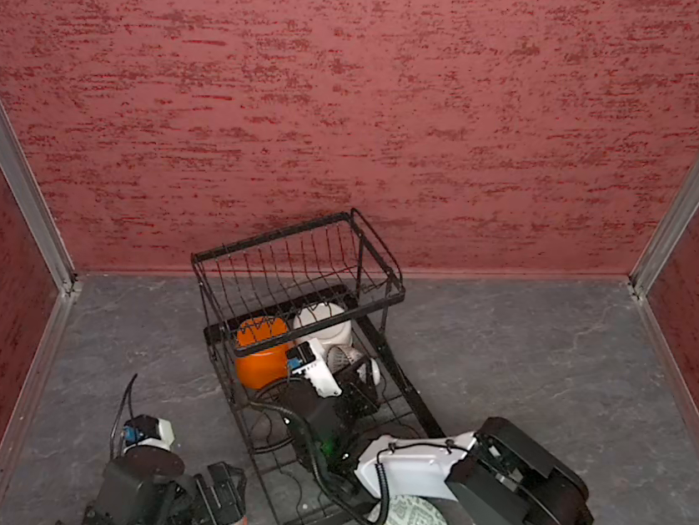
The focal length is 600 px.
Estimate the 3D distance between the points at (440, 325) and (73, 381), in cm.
68.3
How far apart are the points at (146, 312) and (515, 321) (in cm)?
71.9
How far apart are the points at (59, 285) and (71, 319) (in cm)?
11.6
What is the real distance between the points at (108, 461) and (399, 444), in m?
0.52
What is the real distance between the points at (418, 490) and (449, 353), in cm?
48.1
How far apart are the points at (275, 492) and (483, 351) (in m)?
0.47
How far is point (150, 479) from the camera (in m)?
0.54
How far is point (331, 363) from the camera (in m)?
1.04
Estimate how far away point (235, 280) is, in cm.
92.5
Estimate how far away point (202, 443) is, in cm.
99.9
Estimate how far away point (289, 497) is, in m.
0.93
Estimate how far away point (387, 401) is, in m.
1.02
